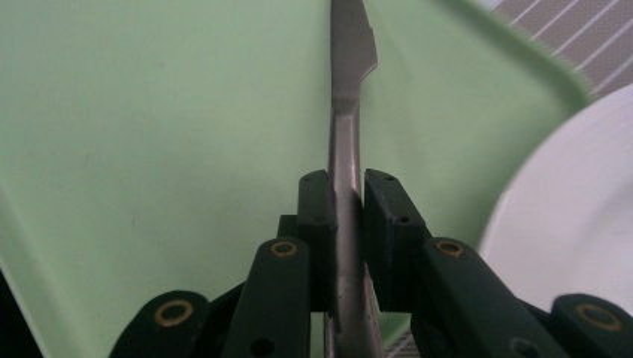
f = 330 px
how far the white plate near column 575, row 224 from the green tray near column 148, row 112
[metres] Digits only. 0.209
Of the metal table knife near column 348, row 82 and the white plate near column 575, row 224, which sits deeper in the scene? metal table knife
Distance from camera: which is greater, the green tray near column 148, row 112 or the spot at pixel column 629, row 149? green tray near column 148, row 112
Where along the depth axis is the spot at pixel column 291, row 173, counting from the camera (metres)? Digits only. 0.165
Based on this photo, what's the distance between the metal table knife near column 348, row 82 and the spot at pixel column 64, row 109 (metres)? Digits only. 0.173
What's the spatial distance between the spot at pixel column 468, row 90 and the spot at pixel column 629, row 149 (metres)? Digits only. 0.067
